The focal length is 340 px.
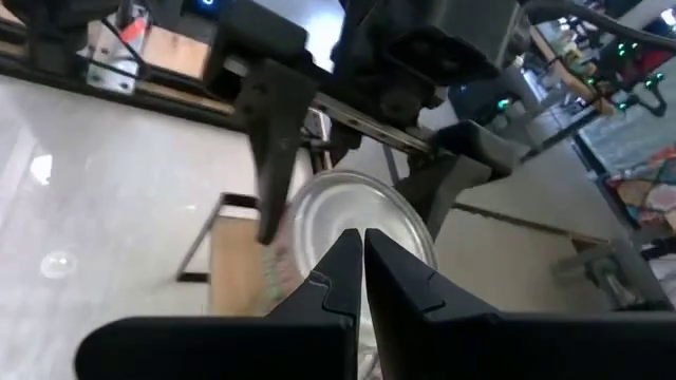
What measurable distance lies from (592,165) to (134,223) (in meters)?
4.769

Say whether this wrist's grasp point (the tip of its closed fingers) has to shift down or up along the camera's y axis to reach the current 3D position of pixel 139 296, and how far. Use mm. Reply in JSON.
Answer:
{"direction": "down", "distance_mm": 96}

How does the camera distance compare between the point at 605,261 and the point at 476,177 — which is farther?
the point at 605,261

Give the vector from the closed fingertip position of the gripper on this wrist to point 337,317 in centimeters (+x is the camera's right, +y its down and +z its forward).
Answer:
(-1.0, 0.3, -5.2)

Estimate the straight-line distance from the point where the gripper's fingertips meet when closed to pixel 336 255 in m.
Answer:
0.028

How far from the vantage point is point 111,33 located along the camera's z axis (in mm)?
487

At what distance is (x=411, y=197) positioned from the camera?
8.38 inches

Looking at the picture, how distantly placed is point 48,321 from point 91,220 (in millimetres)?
109

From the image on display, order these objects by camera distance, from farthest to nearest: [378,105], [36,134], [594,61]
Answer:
1. [594,61]
2. [36,134]
3. [378,105]

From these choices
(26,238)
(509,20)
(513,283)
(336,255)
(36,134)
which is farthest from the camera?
(513,283)

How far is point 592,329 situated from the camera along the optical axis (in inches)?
1.37

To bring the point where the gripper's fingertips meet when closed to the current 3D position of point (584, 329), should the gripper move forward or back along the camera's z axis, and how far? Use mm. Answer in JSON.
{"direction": "back", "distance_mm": 74}

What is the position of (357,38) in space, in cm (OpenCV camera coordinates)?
(1.2, -8.3, 18.8)

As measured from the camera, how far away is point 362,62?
7.31 inches

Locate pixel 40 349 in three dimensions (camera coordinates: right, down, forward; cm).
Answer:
(-26.1, 14.3, 30.1)

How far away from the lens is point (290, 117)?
16.4cm

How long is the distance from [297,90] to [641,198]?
15.443ft

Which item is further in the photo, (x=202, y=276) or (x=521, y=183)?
(x=521, y=183)

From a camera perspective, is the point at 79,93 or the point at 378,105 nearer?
the point at 378,105

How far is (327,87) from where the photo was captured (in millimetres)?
186

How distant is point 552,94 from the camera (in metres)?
2.975

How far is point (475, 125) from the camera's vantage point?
0.691ft

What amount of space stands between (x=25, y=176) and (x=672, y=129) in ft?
15.861

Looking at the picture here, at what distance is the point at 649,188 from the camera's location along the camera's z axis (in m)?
3.535

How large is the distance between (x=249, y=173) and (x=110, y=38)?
274 mm

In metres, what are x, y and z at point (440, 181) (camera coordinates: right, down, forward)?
(0.061, -0.005, 0.200)

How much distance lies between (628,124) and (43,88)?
15.777 ft
